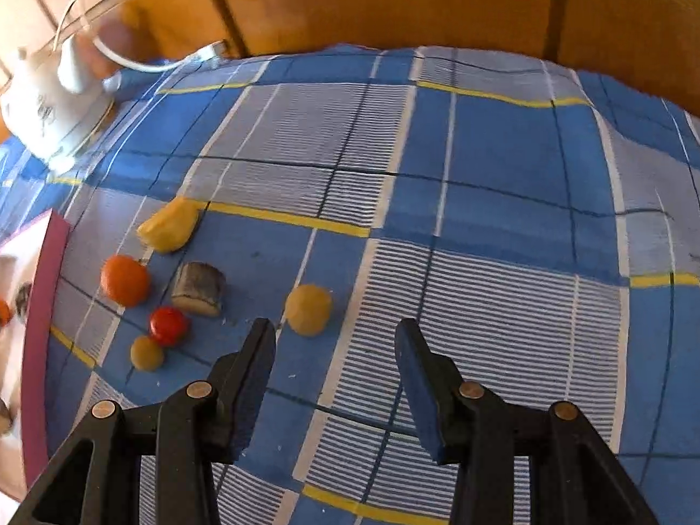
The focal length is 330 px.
Suppose the tomato at (169,324) stays put and the brownish-yellow round fruit at (309,302) gets nudged away from it. Seen from the camera, does the brownish-yellow round fruit at (309,302) slide right or left?

Right

To pass between the tomato at (169,324) and the brownish-yellow round fruit at (309,302) without going around either, which side of the brownish-yellow round fruit at (309,302) should the fingers skim past, right or left?

Left

